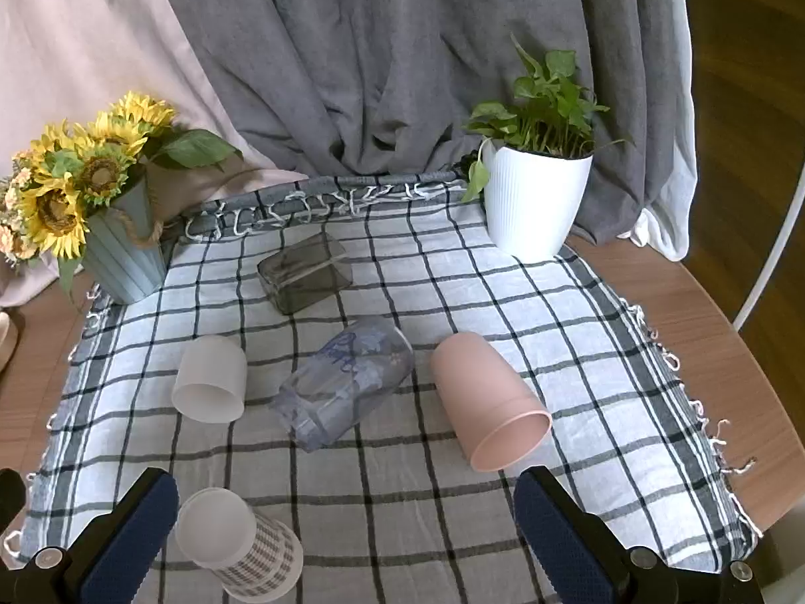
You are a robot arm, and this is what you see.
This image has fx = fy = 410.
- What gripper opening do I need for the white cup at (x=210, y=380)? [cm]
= 6.4
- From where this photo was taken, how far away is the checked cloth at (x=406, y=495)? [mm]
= 315
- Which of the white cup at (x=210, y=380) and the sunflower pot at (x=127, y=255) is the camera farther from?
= sunflower pot
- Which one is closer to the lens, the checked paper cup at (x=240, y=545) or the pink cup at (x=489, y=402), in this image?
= checked paper cup
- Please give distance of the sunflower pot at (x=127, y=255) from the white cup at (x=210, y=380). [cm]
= 26.1
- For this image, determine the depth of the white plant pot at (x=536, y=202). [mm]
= 419
